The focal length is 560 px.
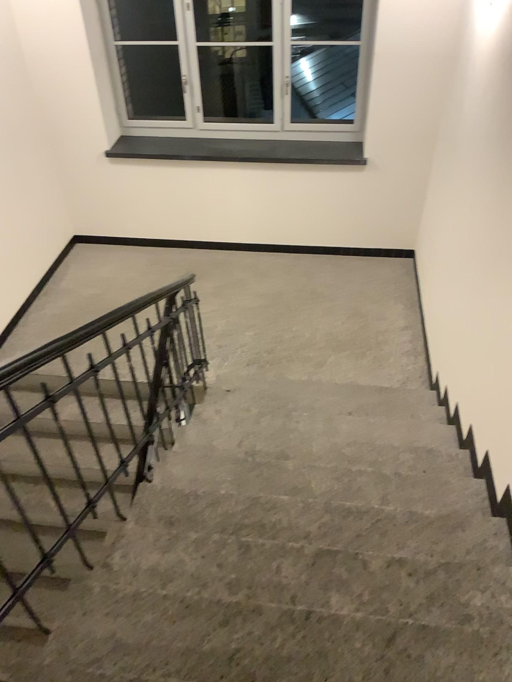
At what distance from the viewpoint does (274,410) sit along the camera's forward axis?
3.57 meters

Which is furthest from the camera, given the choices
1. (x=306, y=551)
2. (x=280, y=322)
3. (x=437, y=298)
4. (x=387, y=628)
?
(x=280, y=322)

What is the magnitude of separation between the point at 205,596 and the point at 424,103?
418 cm

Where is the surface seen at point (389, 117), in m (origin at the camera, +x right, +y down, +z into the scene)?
(1.12, -1.81, 4.71)

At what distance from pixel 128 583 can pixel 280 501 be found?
0.80m

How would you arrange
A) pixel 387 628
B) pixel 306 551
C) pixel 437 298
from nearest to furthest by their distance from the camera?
pixel 387 628 → pixel 306 551 → pixel 437 298

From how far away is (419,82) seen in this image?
14.8ft

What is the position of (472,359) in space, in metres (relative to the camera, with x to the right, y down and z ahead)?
(1.20, 0.14, 3.13)

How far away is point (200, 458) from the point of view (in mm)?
2893

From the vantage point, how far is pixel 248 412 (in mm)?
3533

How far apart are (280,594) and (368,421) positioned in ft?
5.50

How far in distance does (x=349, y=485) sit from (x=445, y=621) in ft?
2.89

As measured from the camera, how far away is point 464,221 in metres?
3.40

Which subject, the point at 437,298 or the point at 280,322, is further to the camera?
the point at 280,322

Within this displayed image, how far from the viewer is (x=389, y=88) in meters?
4.53

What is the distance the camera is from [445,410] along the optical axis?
11.1ft

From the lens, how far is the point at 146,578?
1942 millimetres

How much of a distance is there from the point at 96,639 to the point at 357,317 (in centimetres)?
360

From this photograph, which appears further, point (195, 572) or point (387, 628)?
point (195, 572)

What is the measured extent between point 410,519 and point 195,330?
6.06 feet

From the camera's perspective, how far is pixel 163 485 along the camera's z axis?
2578mm

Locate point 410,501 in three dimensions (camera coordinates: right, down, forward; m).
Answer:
(0.69, 0.74, 2.48)
